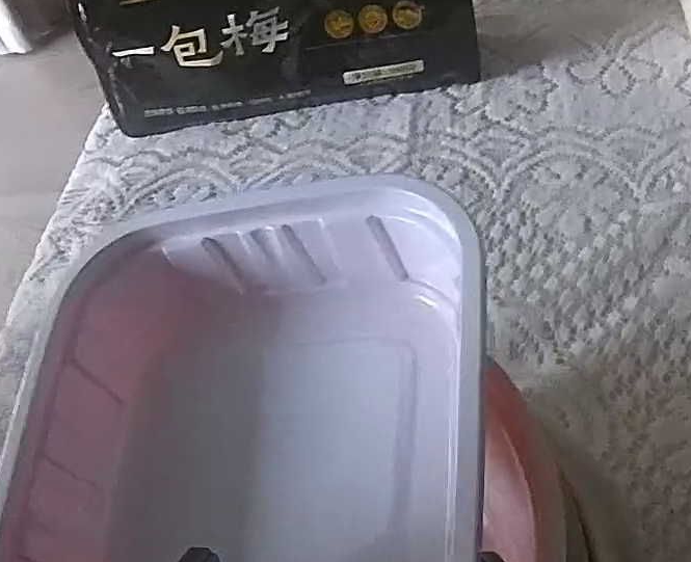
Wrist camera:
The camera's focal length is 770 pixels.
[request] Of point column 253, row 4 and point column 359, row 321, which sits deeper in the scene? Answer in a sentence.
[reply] Between point column 253, row 4 and point column 359, row 321, the greater distance from the camera belongs to point column 253, row 4.
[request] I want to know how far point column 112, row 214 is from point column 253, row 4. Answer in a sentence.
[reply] Point column 112, row 214 and point column 253, row 4 sit about 15.3cm from each other.
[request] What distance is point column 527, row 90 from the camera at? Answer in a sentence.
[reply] The depth of point column 527, row 90 is 45.4cm.
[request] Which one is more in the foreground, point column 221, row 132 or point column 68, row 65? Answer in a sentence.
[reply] Point column 221, row 132 and point column 68, row 65 differ in depth, and the closer of them is point column 221, row 132.
